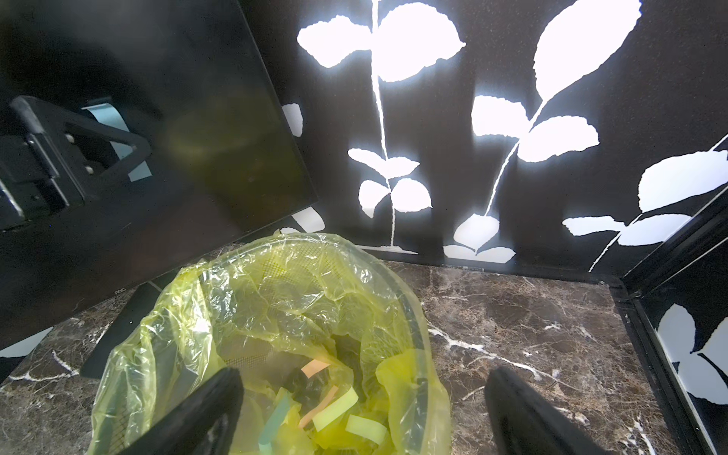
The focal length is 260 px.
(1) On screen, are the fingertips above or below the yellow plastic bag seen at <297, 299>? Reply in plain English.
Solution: In the photo, the fingertips are below the yellow plastic bag seen at <297, 299>.
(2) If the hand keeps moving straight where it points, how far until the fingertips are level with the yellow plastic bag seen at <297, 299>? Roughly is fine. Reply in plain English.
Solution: The yellow plastic bag seen at <297, 299> is 189 mm ahead.
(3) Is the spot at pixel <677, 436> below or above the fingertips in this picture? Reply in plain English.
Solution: The spot at pixel <677, 436> appears below the fingertips in the picture.
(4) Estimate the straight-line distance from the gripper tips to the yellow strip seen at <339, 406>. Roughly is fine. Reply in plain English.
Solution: 317 mm.
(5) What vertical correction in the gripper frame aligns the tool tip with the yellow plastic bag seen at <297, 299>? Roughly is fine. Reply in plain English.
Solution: In the tool frame, the vertical correction needed to align with the yellow plastic bag seen at <297, 299> is 123 mm down.
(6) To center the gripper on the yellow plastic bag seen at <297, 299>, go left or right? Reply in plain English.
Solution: Hmm, left.
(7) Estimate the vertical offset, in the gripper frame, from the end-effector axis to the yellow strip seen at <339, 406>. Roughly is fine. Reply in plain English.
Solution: The TCP, moving up or down in the end effector's frame to center on the yellow strip seen at <339, 406>, needs to go 274 mm down.
